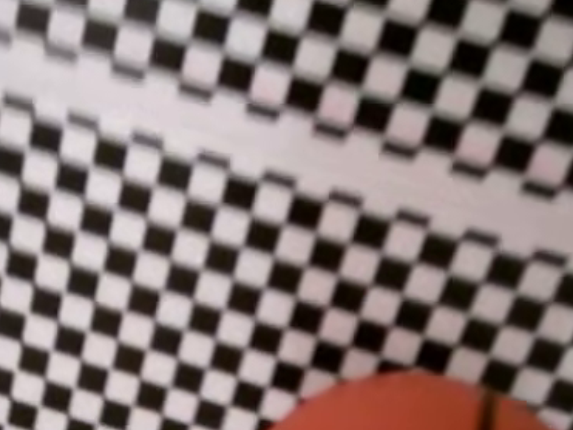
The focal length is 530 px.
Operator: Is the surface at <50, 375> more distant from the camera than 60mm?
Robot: Yes
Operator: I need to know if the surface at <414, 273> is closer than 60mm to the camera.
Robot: No
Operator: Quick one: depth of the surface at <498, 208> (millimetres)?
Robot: 105mm
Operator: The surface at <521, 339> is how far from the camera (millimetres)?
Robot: 108mm
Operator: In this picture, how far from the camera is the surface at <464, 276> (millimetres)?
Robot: 107mm
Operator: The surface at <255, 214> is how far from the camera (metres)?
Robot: 0.11m
